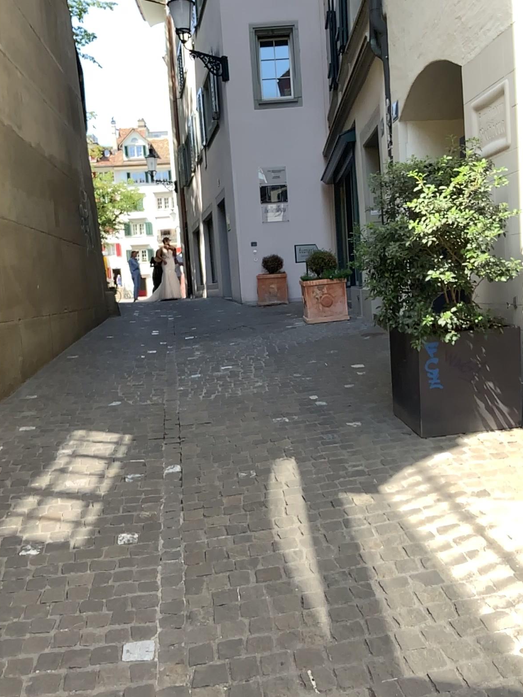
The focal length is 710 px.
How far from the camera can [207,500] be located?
352 cm

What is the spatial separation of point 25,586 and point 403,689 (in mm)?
1501

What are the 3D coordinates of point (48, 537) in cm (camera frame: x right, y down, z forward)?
(-94, 84, 317)

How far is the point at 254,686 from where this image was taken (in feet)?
6.97

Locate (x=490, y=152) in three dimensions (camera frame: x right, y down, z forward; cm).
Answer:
(146, -125, 453)

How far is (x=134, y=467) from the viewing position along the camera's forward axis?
4.05 m

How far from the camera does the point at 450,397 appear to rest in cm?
408

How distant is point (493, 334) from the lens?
13.4 feet

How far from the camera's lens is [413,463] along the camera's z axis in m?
3.72

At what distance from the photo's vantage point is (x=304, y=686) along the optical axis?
82.7 inches

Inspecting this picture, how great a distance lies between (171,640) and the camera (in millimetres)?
2381

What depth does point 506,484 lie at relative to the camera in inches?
130

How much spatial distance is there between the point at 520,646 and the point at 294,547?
1.03 meters

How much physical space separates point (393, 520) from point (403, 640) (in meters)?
0.85

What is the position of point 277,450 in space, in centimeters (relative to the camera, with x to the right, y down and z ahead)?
(9, 60, 417)

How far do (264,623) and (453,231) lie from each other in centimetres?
236

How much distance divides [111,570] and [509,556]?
1551 mm

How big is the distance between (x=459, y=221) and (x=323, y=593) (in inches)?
83.0
